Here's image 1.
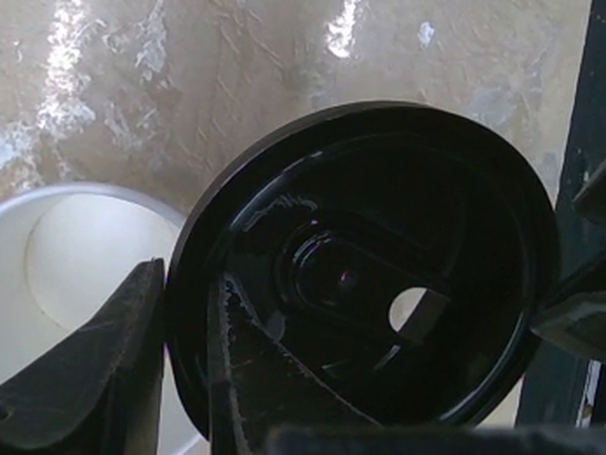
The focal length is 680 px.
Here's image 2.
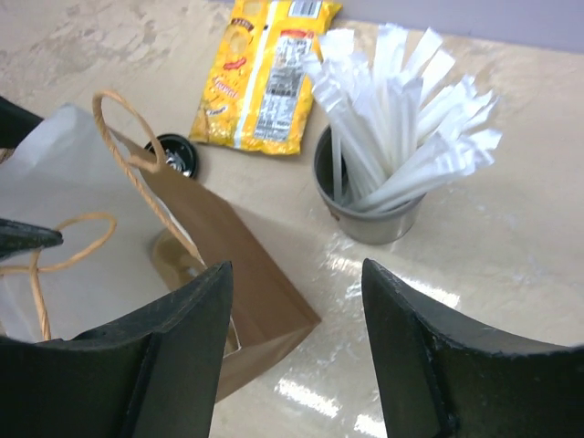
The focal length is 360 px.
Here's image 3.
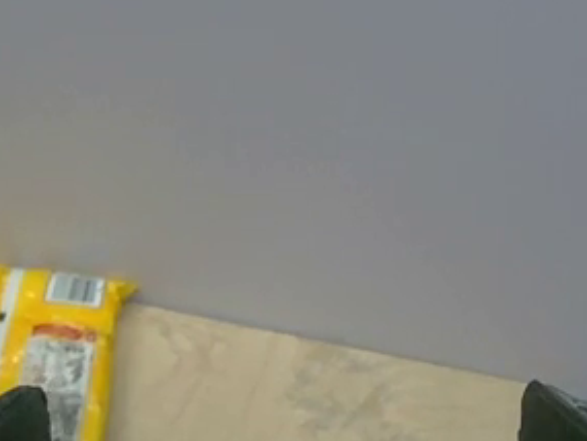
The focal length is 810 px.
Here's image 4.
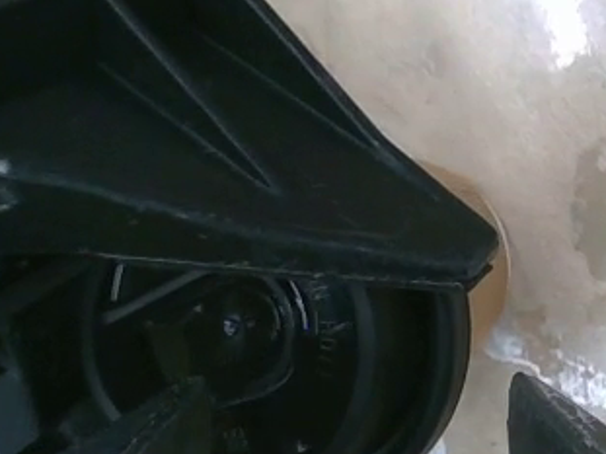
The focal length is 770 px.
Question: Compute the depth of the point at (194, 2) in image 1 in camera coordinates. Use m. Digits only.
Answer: 0.260

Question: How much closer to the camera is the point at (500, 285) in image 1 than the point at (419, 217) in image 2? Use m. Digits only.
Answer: 0.277

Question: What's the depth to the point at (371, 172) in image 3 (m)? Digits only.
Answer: 0.538

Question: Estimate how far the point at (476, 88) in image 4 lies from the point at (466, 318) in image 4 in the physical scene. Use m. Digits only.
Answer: 0.108

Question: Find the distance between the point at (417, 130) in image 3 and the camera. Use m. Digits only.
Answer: 0.508

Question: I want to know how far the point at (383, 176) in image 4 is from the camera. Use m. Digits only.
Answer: 0.136

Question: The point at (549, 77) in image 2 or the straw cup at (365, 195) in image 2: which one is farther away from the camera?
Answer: point at (549, 77) in image 2

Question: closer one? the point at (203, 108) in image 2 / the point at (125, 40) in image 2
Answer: point at (203, 108) in image 2

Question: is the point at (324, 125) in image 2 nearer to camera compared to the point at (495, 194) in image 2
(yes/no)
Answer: No.

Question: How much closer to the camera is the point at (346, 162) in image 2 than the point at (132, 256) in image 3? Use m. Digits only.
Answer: 0.292

